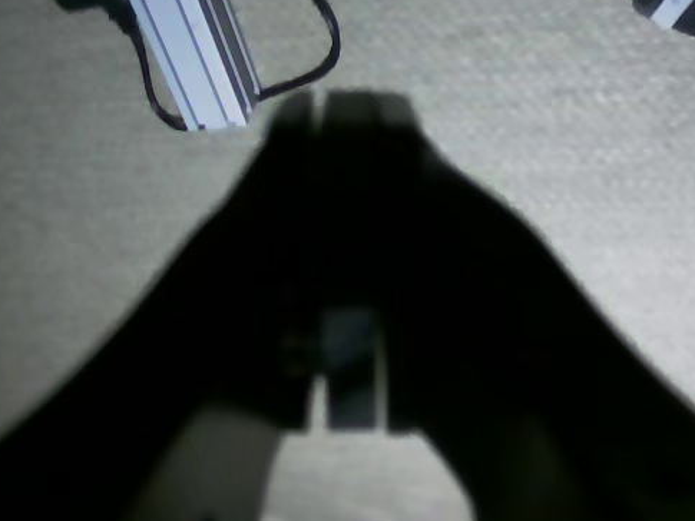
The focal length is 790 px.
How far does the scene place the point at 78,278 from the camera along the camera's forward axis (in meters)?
1.059

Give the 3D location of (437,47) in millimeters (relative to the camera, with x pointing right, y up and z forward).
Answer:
(82, 194, 704)

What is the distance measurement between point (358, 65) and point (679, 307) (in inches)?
19.07

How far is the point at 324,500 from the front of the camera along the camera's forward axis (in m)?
1.411

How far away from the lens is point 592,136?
75.4 cm

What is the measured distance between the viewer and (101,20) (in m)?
0.745

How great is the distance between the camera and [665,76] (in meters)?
0.690

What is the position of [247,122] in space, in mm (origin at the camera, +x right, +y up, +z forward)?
(-93, 130, 732)

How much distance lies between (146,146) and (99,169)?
7.6cm

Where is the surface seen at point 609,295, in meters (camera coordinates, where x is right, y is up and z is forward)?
(0.309, -0.040, 0.920)

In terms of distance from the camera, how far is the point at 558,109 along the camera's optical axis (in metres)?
0.735

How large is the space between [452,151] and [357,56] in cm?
14.4

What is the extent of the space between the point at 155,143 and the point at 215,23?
22.1cm

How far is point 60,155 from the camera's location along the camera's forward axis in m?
0.892

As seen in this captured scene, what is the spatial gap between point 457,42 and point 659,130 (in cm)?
21.7

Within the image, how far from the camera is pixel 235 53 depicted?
70.8 cm

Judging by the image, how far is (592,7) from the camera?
2.138 ft

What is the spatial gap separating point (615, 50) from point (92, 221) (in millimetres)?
636
